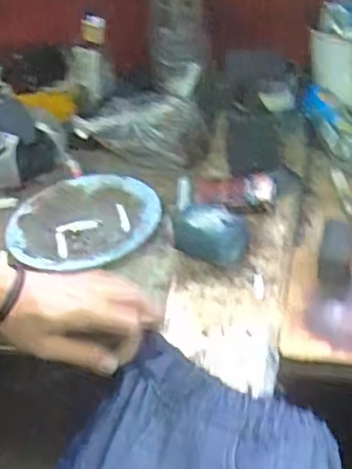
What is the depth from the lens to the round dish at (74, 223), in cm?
85.6
